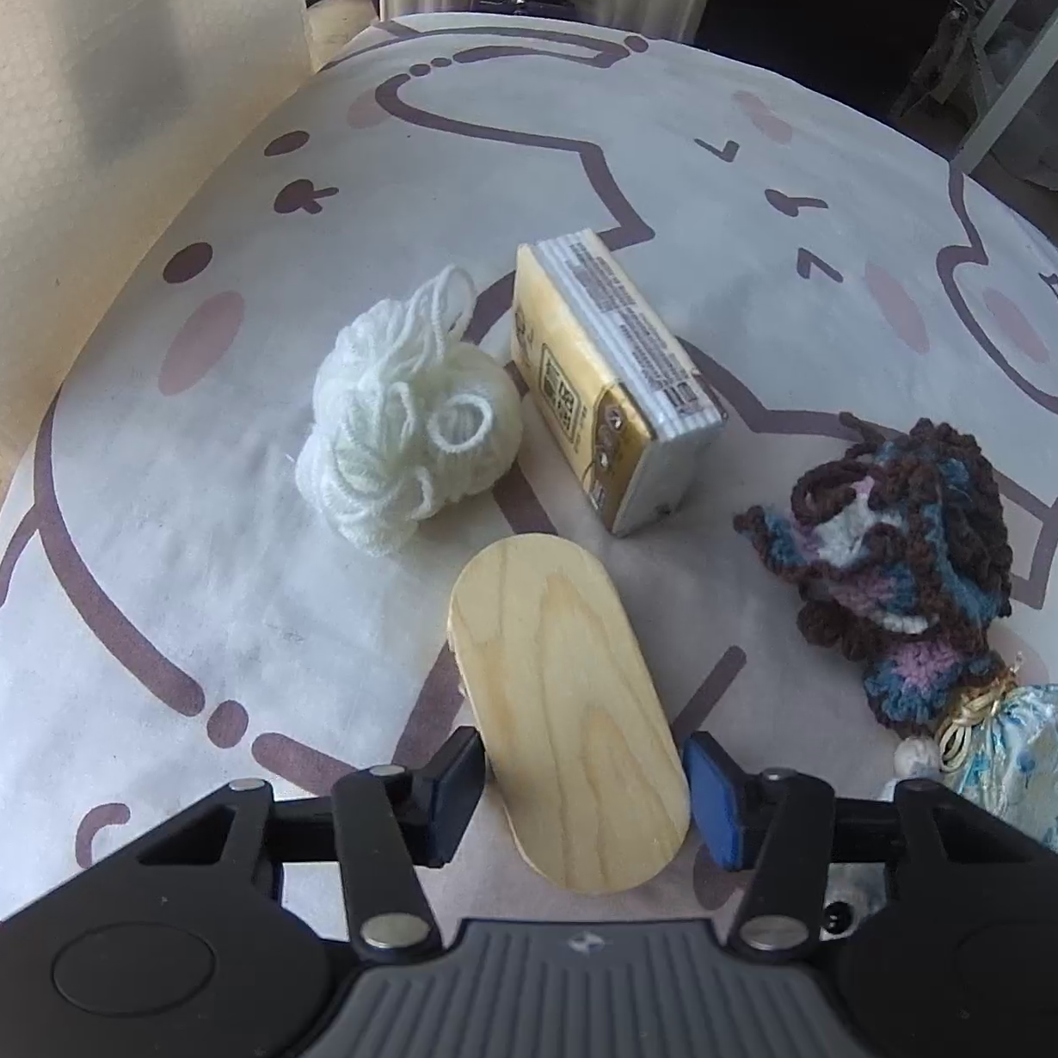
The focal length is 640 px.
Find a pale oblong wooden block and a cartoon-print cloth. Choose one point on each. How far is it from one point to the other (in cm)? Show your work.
Pale oblong wooden block: at (569, 725), depth ≈ 14.2 cm
Cartoon-print cloth: at (156, 501), depth ≈ 17.4 cm
Gap in the image plane ≈ 14.8 cm
Depth gap = 17.4 − 14.2 = 3.2 cm
Total distance = √(gap in the image plane² + depth gap²) = √(14.8² + 3.2²) = 15.1 cm
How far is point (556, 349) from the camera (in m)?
0.161
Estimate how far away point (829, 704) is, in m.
0.187
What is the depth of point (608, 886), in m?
0.134
